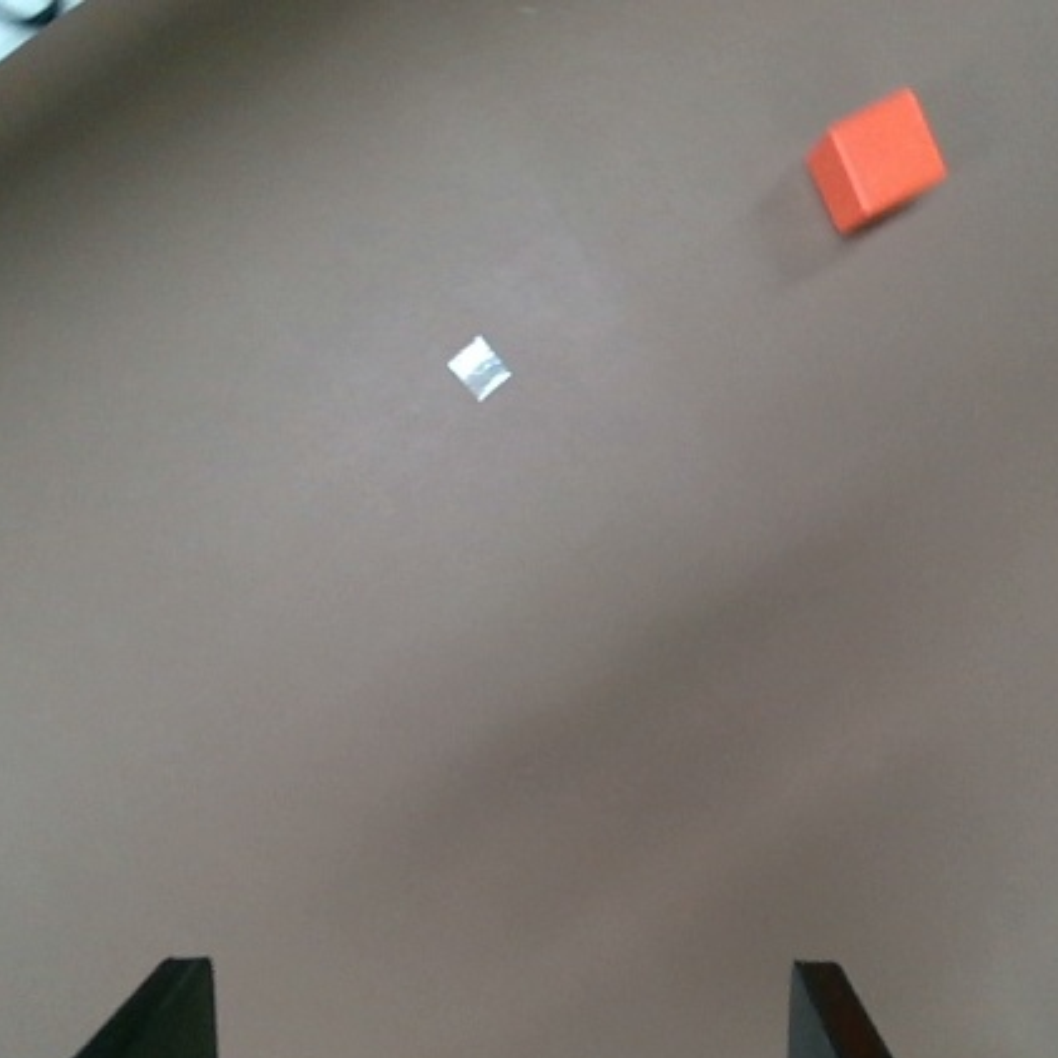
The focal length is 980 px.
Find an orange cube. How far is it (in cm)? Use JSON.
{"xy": [875, 162], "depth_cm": 51.3}
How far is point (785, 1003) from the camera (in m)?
0.647
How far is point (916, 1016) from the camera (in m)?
0.653
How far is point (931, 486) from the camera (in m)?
0.593
